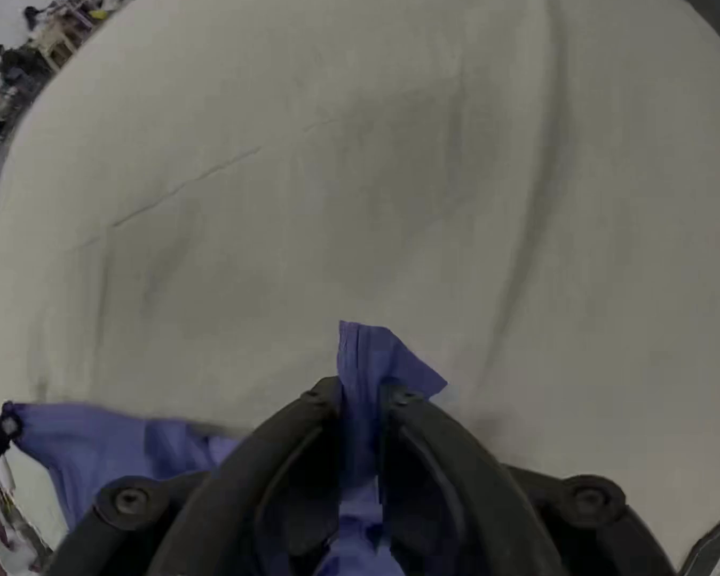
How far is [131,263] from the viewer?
0.738ft

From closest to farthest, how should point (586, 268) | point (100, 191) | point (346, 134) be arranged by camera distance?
point (586, 268)
point (346, 134)
point (100, 191)

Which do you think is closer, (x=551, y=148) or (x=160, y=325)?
(x=551, y=148)

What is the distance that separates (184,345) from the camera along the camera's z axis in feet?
0.66

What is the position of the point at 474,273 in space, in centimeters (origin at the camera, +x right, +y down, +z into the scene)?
(6.4, -0.7, 16.2)

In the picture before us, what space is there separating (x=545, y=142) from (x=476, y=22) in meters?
0.13

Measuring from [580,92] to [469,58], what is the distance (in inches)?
3.60

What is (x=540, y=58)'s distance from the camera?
162 millimetres

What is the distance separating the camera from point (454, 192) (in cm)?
16.9

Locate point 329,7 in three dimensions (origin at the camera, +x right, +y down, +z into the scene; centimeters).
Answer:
(-3.1, -27.9, 21.4)

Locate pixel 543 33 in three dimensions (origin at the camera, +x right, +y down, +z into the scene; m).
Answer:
(0.160, -0.209, 0.162)

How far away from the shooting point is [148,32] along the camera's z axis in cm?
31.6

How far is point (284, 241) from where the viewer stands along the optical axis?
0.627 ft

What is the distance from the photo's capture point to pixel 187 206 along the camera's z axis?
0.21 meters

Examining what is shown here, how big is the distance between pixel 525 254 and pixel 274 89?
23.0 centimetres

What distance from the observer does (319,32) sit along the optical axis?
0.21 metres

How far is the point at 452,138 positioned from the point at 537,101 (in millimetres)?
75

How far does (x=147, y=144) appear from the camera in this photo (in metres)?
0.24

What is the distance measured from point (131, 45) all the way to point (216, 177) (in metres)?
0.48

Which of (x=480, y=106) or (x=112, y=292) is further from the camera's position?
(x=112, y=292)

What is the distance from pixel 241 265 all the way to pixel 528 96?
23.6 cm

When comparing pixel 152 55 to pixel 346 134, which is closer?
pixel 346 134

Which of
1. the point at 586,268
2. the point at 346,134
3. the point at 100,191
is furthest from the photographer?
the point at 100,191
